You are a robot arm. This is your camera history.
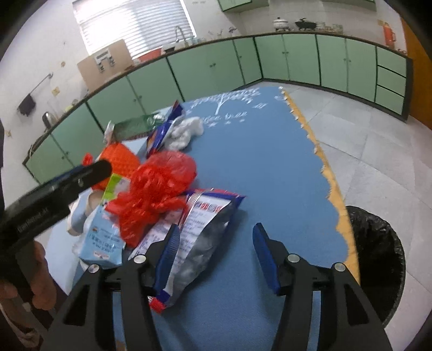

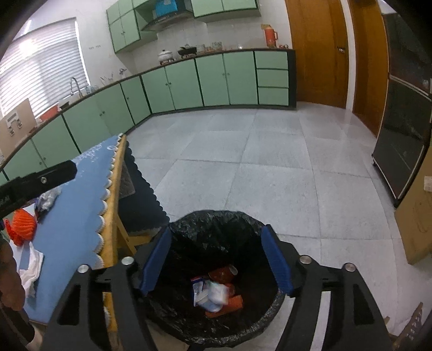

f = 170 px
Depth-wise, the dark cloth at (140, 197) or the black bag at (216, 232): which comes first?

The black bag

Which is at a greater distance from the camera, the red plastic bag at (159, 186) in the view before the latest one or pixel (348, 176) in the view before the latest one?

Pixel (348, 176) in the view before the latest one

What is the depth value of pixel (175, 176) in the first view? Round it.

6 inches

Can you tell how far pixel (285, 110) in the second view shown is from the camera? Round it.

69 inches

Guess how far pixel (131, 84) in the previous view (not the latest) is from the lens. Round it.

46 inches

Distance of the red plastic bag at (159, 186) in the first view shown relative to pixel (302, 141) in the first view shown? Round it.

8 inches

